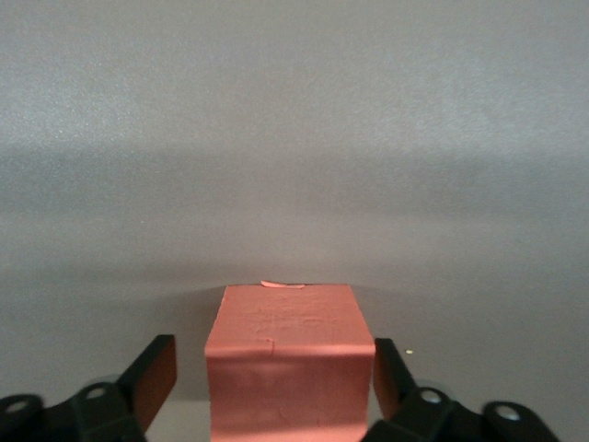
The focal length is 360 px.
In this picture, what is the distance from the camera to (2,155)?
15.9 cm

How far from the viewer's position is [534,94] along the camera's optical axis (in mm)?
165

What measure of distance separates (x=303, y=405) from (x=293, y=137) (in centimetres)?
11.1

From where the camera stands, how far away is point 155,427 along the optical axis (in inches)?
7.56

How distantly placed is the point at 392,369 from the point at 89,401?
0.316 ft

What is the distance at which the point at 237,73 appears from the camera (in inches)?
6.16

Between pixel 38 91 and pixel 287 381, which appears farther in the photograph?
pixel 38 91

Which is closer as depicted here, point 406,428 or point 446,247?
point 406,428

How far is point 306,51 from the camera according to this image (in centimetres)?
15.6

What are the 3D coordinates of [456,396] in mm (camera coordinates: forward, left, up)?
(198, -89, -96)

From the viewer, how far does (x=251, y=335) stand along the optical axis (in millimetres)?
131

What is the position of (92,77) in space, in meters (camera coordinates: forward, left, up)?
(0.154, 0.089, 0.064)

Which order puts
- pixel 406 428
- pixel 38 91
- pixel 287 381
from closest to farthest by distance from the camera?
pixel 406 428 < pixel 287 381 < pixel 38 91

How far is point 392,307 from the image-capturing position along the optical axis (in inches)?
7.25

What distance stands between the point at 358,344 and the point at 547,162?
0.132 metres

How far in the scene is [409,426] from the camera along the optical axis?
8.8 centimetres

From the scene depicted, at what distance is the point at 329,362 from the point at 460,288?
96 millimetres

